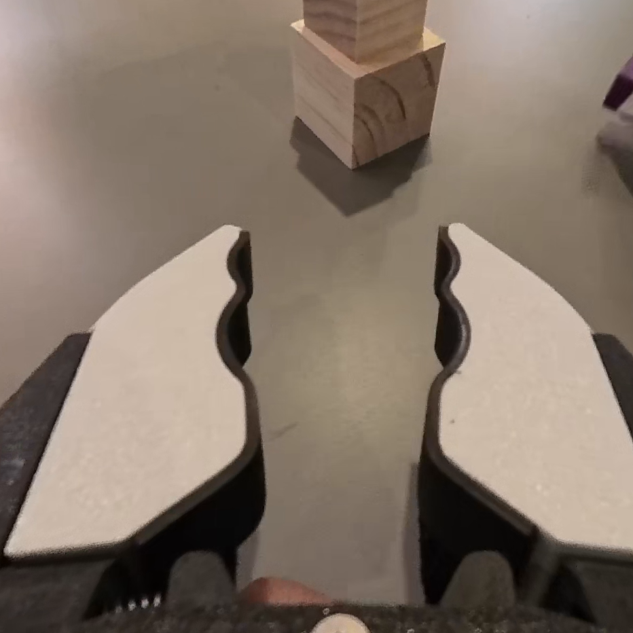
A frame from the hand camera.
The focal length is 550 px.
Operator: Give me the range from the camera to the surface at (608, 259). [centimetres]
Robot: I'd estimate 22.5 cm.
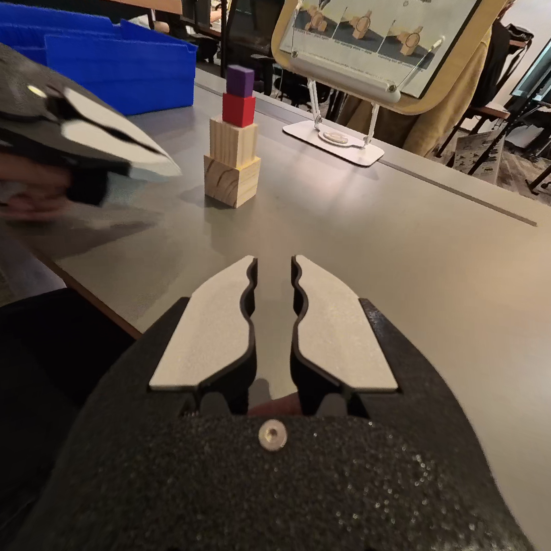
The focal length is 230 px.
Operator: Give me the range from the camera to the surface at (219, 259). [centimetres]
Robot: I'd estimate 23.6 cm.
